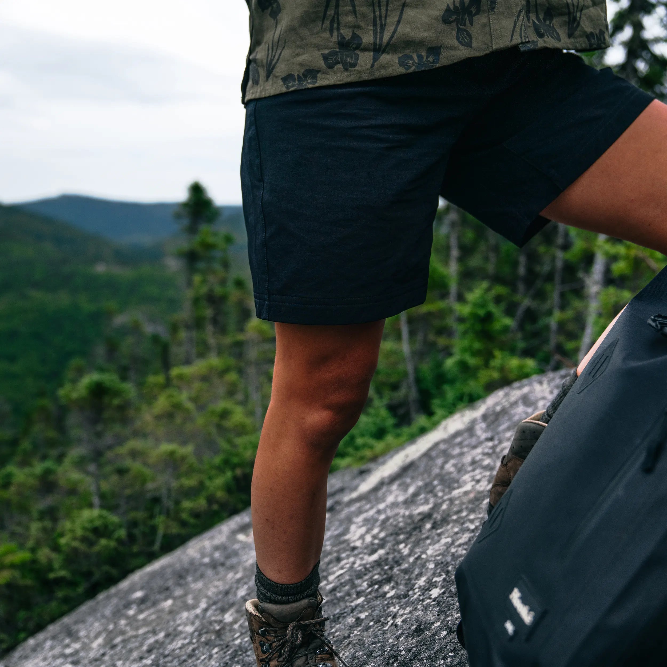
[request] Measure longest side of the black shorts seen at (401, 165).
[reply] I'd put the black shorts seen at (401, 165) at 0.57 meters.
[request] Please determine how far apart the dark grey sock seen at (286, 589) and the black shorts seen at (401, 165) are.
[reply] Close to 0.68 meters.
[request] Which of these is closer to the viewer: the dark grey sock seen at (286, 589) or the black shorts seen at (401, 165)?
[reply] It looks like the black shorts is nearer.
